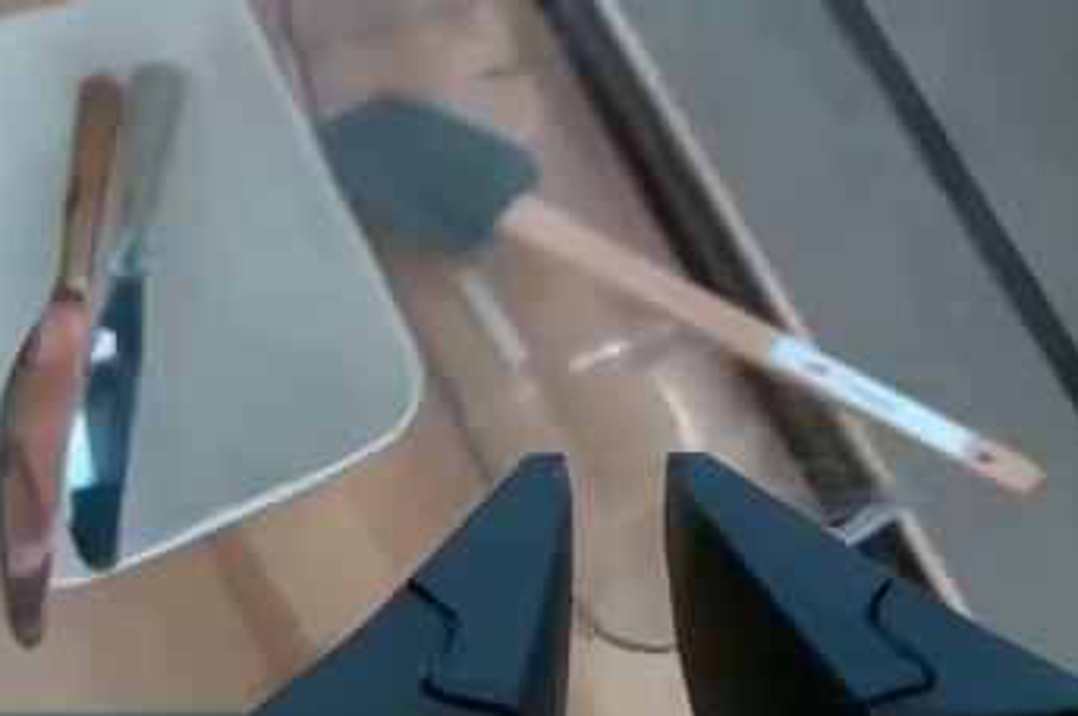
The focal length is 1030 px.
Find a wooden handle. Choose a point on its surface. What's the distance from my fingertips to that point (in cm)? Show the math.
Where the fingertips would meet: pixel (641, 506), depth ≈ 10.9 cm
Wooden handle: pixel (539, 224), depth ≈ 40.4 cm
Ahead = object depth − fingertip depth = 40.4 − 10.9 = 29.5 cm
Right of the fingertips ≈ -1.2 cm
Down from the fingertips ≈ -6.1 cm
Distance = √(ahead² + right² + down²) = √(29.5² + (-1.2)² + (-6.1)²) = 30.1 cm
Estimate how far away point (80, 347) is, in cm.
31.9
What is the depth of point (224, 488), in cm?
37.5
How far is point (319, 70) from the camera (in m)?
0.44
